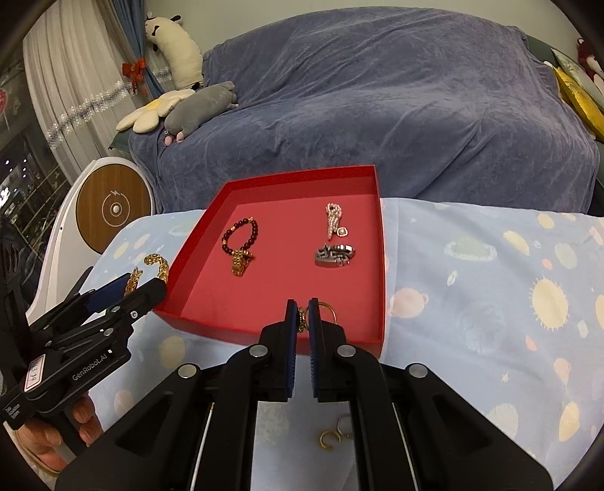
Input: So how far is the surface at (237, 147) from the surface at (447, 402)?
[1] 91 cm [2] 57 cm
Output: 1
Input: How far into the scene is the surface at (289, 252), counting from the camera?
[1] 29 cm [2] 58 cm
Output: 1
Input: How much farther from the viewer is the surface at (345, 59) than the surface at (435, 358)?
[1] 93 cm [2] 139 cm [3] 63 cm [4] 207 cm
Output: 3
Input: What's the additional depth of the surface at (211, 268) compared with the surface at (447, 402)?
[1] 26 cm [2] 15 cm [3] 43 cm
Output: 1
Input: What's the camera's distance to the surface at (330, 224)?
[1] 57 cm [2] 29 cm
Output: 2
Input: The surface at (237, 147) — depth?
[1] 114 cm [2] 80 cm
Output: 2
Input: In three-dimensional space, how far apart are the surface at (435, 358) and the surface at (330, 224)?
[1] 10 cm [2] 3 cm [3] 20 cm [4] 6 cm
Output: 3
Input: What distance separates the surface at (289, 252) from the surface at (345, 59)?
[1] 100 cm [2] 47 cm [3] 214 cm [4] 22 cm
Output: 1
